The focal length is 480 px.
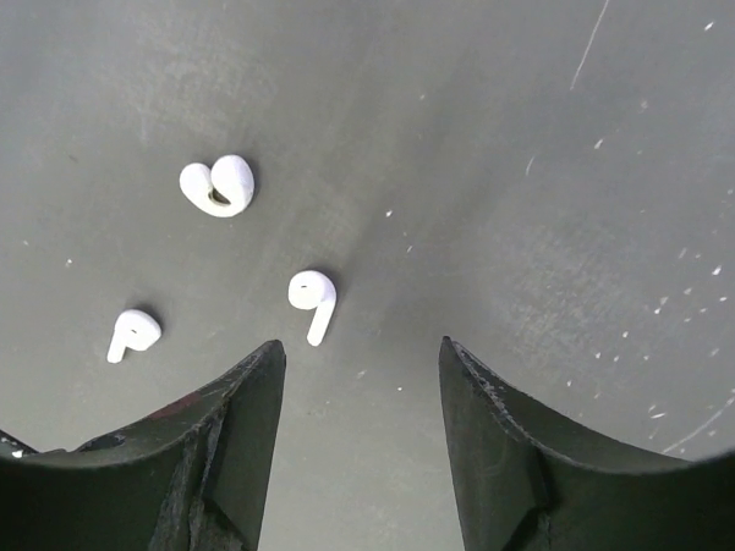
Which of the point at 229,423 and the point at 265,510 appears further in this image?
the point at 265,510

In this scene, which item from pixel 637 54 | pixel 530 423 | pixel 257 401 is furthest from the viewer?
pixel 637 54

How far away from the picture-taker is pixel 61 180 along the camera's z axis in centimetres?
20.1

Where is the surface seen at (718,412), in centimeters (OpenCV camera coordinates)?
(13.8, 5.4, 18.3)

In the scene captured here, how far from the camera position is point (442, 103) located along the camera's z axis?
0.172 metres

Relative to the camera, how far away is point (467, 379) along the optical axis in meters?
0.109

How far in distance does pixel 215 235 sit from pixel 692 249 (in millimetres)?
182

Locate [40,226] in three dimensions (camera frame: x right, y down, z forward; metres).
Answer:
(-0.141, -0.021, 0.208)

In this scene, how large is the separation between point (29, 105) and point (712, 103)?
25.6cm

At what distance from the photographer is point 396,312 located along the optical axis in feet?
0.632

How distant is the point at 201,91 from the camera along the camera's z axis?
184 mm

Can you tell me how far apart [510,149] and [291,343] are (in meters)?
0.116

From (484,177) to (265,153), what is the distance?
0.274ft

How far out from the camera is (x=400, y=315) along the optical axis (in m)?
0.193

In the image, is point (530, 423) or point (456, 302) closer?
point (530, 423)

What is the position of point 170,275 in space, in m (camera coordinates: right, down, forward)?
(-0.084, 0.000, 0.204)

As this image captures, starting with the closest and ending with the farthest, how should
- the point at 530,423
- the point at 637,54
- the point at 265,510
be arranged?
the point at 530,423 < the point at 637,54 < the point at 265,510

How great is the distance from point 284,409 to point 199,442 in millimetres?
140

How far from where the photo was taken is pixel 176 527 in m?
0.064

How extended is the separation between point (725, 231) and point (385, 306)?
0.126 m

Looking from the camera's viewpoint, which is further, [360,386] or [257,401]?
[360,386]

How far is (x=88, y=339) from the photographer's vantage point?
21.7cm

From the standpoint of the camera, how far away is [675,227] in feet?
0.558
